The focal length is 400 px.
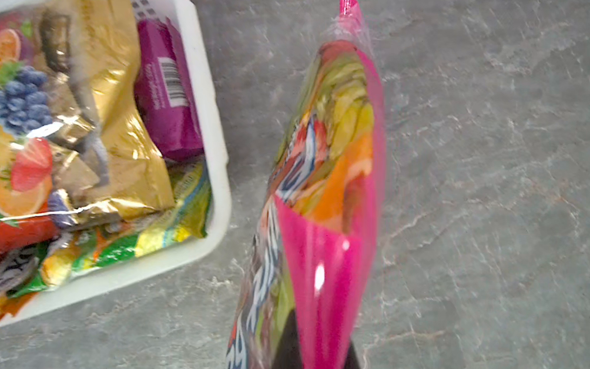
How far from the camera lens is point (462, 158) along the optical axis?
0.41 metres

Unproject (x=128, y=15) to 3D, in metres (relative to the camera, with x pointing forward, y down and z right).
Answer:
(0.325, -0.135, -0.142)

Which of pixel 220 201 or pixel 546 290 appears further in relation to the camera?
pixel 546 290

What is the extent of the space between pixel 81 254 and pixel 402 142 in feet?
1.00

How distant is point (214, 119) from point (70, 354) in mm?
271

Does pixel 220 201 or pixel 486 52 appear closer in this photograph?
pixel 220 201

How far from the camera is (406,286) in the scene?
407mm

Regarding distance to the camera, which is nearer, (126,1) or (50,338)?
(126,1)

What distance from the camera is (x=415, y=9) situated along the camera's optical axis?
425mm

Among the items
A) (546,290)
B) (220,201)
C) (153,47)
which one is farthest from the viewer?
(546,290)

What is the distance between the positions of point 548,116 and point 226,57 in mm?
355

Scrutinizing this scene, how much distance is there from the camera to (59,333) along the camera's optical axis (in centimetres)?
42.6

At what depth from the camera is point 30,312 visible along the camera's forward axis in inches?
12.74

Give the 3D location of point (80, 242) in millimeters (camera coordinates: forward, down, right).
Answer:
(329, 40, -169)

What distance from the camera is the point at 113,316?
0.42m

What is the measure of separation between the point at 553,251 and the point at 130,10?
0.45 metres

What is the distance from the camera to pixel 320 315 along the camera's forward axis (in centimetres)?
7.4

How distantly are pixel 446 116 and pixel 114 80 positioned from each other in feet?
1.07

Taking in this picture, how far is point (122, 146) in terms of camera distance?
1.076 feet

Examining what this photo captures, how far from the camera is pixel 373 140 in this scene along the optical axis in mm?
83

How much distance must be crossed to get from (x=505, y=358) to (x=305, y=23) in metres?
0.37

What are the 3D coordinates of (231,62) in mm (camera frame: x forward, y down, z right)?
(434, -130, -71)

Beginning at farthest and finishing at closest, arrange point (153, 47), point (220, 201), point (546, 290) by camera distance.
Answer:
1. point (546, 290)
2. point (153, 47)
3. point (220, 201)
